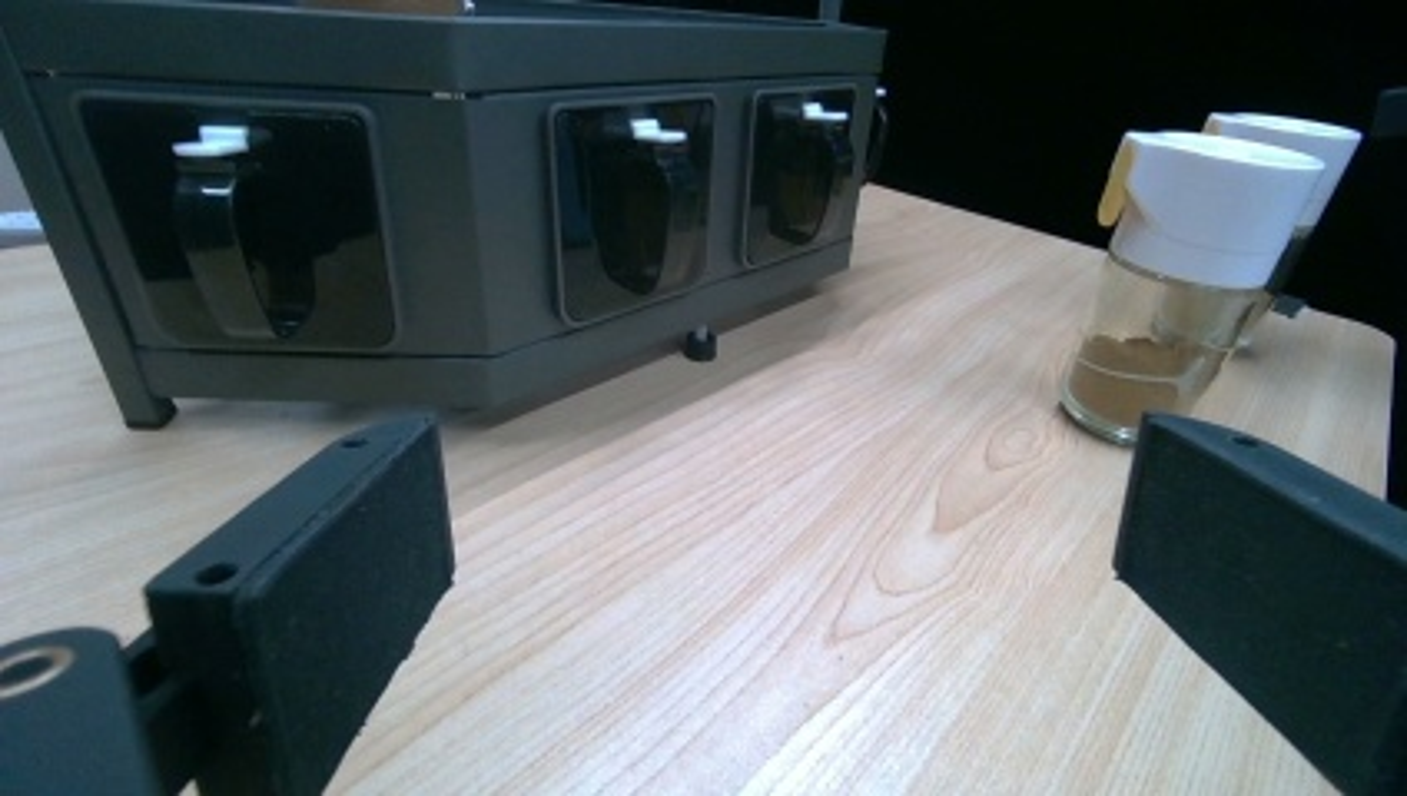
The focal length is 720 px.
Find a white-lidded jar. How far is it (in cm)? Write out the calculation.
Location: (1202, 200)
Edge pixels: (1110, 248), (1246, 316)
Size in pixels = √((1246 − 1110)² + (316 − 248)²) = 152 px
Actual size ≈ 5.2 cm
Distance from the camera = focal length × actual size / size in pixels = 720 × 5.2 / 152 = 24.6 cm
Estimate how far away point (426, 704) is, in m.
0.161
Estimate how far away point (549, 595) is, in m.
0.194
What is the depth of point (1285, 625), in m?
0.074
